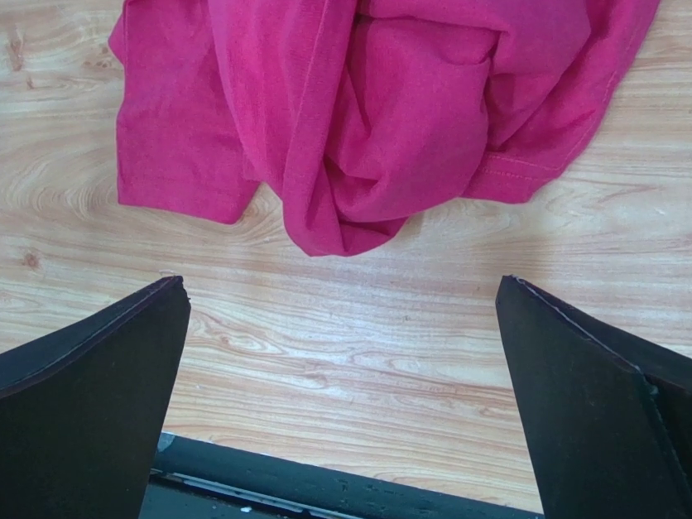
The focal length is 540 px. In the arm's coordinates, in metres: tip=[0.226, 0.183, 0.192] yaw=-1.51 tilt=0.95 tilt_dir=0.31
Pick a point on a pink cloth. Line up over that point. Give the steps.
Pink cloth: pixel (380, 71)
Spot straight below the gripper: (443, 264)
Offset right in the picture ≈ -0.019 m
Offset up in the picture ≈ 0.099 m
Picture right, in the arm's axes = (cos(yaw), sin(yaw)) = (cos(-1.51), sin(-1.51)) = (0.061, -0.998)
Picture up, in the arm's axes = (-sin(yaw), cos(yaw)) = (0.998, 0.061)
Move = offset right × picture right + offset up × picture up = -0.019 × (0.061, -0.998) + 0.099 × (0.998, 0.061) = (0.098, 0.025) m
Target = tip + move = (0.226, 0.183) + (0.098, 0.025) = (0.324, 0.208) m
Distance to move = √(0.098² + 0.025²) = 0.101 m
Already lined up (within 0.02 m)? 0.101 ≥ 0.02, so no
